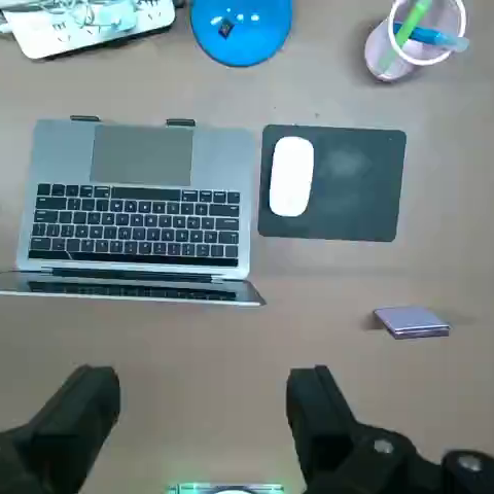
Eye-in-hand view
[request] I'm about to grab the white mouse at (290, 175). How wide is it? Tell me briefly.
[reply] Somewhere near 6.0 centimeters.
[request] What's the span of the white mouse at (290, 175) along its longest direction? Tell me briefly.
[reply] Estimated 11.3 centimeters.
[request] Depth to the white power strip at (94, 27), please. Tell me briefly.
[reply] Somewhere near 51.7 centimeters.
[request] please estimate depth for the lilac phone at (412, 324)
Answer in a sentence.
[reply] I'd estimate 54.9 centimeters.
